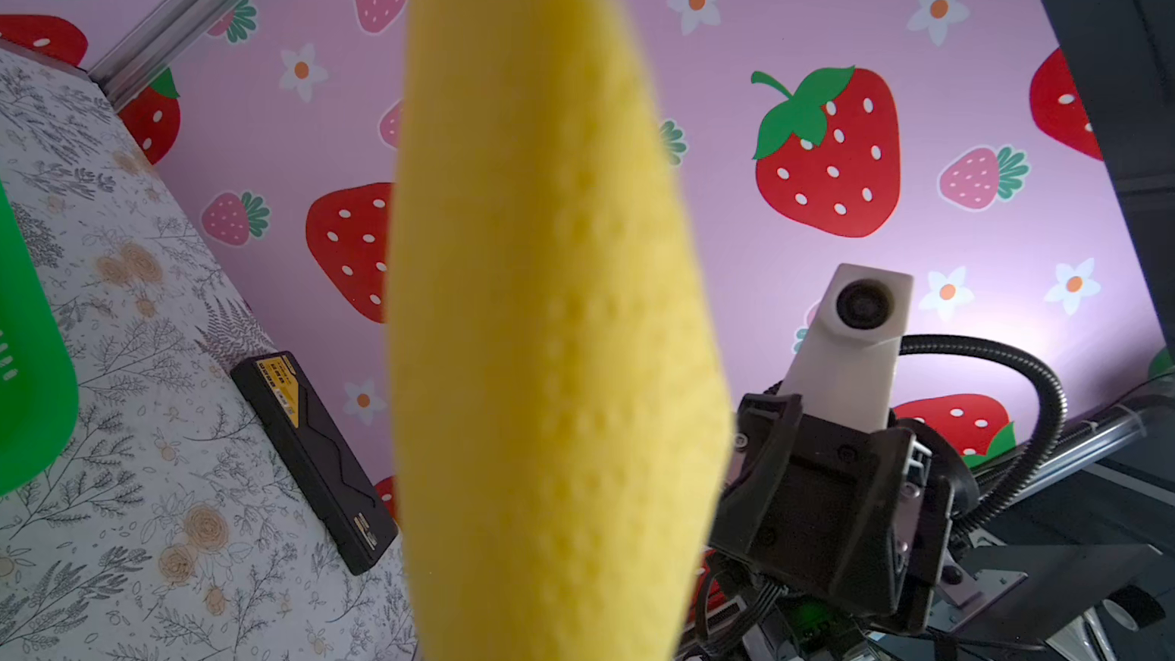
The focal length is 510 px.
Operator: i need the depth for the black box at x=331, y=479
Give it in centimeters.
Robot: Somewhere near 55.5cm.
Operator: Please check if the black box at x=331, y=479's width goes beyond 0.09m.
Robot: nope
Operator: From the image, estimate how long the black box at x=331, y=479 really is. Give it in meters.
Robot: It's 0.243m long.
